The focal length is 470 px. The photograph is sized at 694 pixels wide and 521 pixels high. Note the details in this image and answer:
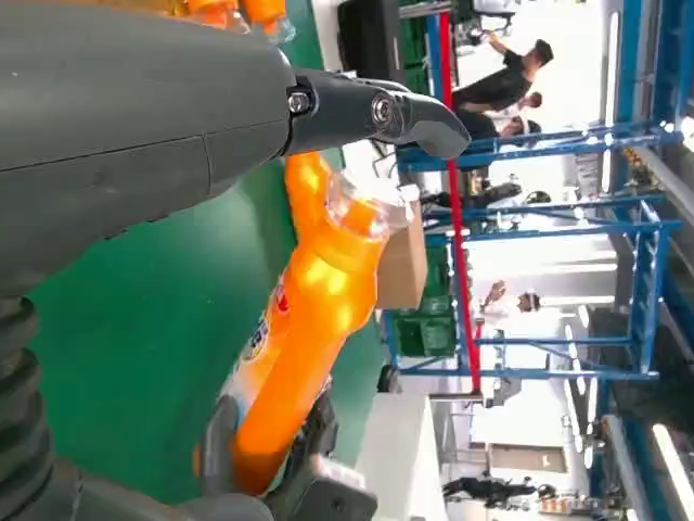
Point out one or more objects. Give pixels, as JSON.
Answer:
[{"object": "held bottle", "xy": [304, 337]}]

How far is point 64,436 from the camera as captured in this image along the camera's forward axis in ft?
1.112

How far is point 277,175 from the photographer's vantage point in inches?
25.96

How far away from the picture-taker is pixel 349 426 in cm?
87.4

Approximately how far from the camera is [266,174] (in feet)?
2.064

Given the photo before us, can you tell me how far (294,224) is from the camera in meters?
0.660
